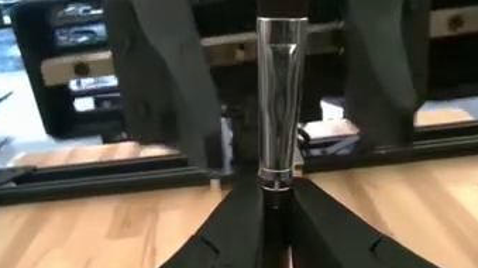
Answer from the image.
- Give three numbers, x, y, z, in cm: the position of the silver ferrule relative to the camera, with axes x right, y down, z forward.
= (0.9, -1.8, 9.3)
